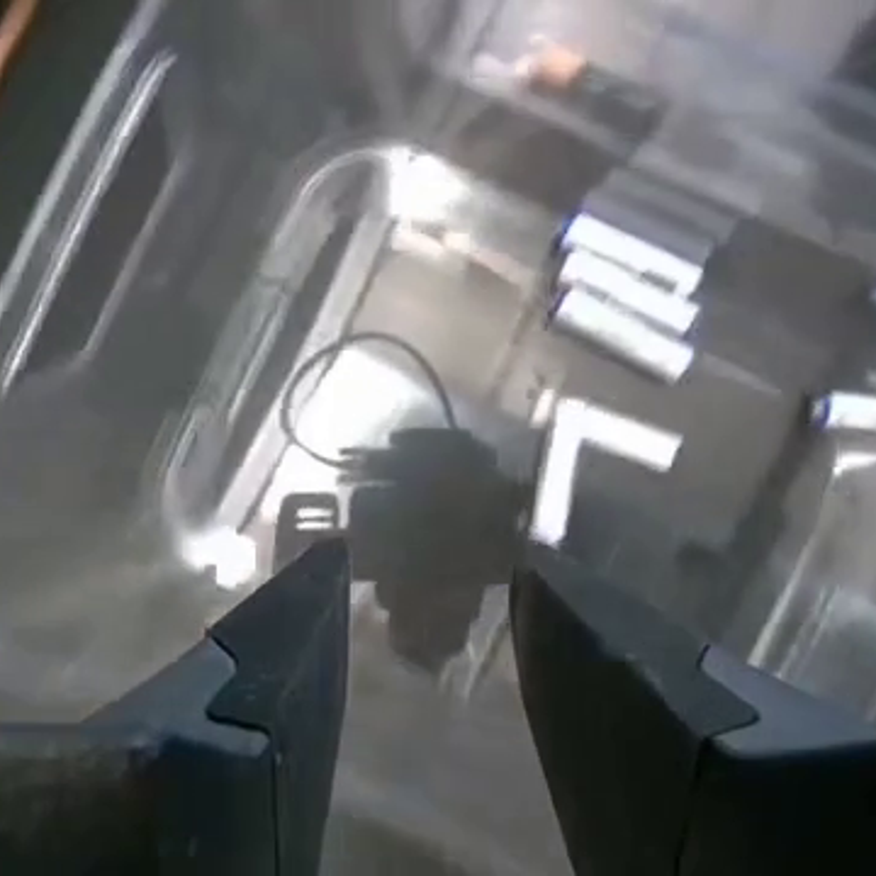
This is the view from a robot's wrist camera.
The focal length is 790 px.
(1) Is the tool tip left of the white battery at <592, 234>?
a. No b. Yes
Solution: b. Yes
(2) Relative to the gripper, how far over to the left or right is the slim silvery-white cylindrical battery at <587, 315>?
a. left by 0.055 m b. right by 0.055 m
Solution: b. right by 0.055 m
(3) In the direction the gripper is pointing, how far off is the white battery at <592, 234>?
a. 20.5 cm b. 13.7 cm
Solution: b. 13.7 cm
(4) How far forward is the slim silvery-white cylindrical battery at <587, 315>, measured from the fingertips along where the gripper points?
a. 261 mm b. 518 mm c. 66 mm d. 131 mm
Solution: d. 131 mm
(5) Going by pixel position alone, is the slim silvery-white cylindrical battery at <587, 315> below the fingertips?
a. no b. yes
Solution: a. no
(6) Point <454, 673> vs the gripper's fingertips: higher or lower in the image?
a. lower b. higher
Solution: a. lower
